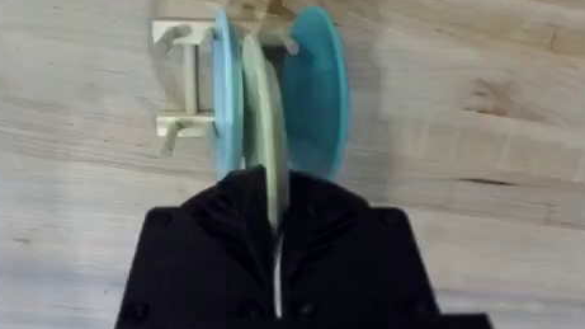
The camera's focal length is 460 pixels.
Looking at this photo, would you say the teal plate at (316,83) is nearer to the camera than the surface at (509,240)?
A. Yes B. No
A
Tell me the distance from the viewpoint to the dish rack at (193,81).
A. 332 millimetres B. 176 millimetres C. 93 millimetres D. 50 millimetres
A
What's the camera depth reading for the surface at (6,276)?
A. 380 millimetres B. 43 millimetres C. 183 millimetres D. 88 millimetres
A
please estimate depth for the surface at (53,262)
A. 380 millimetres B. 246 millimetres
A
What distance is the surface at (117,141) from the camera at?
A. 240 millimetres B. 350 millimetres
B
Using depth, how far is the surface at (6,276) from the teal plate at (316,83)?
A. 308 millimetres B. 527 millimetres C. 1543 millimetres D. 902 millimetres
A
If I'm looking through this camera, how far away is the surface at (579,65)?
A. 793 millimetres B. 1661 millimetres C. 378 millimetres D. 181 millimetres
C
At what distance from the camera does the surface at (75,197) appear?
A. 647 millimetres B. 202 millimetres C. 362 millimetres
C
